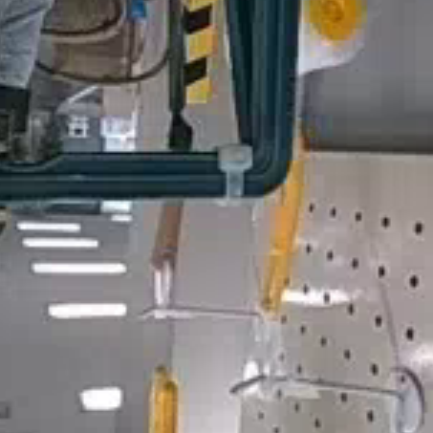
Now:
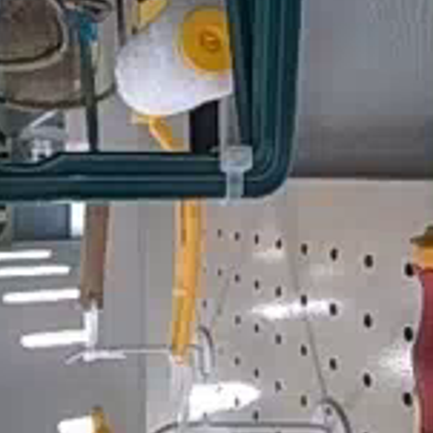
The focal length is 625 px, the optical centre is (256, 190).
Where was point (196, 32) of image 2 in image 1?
[321, 1]
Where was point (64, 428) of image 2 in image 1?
[86, 397]
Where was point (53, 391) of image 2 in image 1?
[77, 362]
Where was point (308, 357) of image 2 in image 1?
[383, 326]
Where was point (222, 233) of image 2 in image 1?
hidden
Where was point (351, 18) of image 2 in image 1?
out of view
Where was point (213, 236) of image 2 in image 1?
hidden
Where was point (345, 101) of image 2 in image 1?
out of view
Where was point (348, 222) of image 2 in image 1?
out of view
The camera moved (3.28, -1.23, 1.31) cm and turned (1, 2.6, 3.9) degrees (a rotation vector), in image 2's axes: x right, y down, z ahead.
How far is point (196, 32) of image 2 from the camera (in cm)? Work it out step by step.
Same point in image 1: (321, 1)
Lens distortion: small
Corrected for the turn = (321, 1) rotated by (-1, -2.6, -3.9) degrees = (280, 10)
Shift in x = 280 − 196 = 84 px
Pixels from centre = 280 − 256 = 24 px
Depth = (focal length × move right − pixels from centre × move ahead) ÷ shift = (625 × 3.28 − 24 × 1.31) ÷ 84 = (2050 − 31.44) ÷ 84 = 2018.56 ÷ 84 = 24.0 cm
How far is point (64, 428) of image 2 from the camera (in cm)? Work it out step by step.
Same point in image 1: (86, 397)
Lens distortion: small
Corrected for the turn = (86, 397) rotated by (-1, -2.6, -3.9) degrees = (69, 424)
Shift in x = 69 − 64 = 5 px, too small to triangulate
Estimated depth ≈ 330.2 cm
